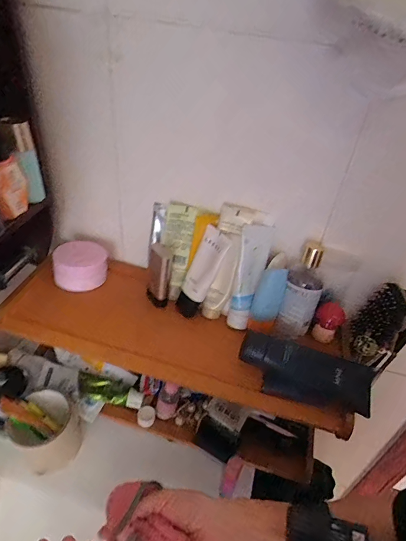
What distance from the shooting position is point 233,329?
533 mm

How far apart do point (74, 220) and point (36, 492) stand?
1.337ft

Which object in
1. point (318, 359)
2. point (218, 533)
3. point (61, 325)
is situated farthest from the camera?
point (61, 325)

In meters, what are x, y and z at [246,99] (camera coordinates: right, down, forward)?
(0.054, -0.214, 0.461)

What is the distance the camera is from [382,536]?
34.6cm

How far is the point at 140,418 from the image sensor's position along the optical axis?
1.876ft

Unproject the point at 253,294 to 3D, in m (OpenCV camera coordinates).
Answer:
(0.070, 0.033, 0.513)

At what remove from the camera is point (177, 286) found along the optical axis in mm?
560

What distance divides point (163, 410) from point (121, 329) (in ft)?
0.55

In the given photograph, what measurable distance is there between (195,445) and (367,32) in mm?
547

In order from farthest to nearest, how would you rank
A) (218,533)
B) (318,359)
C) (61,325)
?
(61,325) > (318,359) > (218,533)

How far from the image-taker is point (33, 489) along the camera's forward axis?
20.74 inches

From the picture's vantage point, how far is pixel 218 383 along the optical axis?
47.8cm

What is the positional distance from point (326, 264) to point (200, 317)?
0.643ft

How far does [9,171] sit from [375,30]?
0.39 m

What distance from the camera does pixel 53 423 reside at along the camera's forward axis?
1.758 feet

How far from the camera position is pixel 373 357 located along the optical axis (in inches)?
19.63

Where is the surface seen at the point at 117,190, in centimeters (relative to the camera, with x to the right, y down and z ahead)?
(-12.9, -12.0, 55.3)

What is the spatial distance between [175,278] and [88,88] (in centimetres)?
27.9

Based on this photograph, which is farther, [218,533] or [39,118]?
[39,118]

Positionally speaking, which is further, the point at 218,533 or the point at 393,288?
the point at 393,288

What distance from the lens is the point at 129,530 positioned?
0.37m
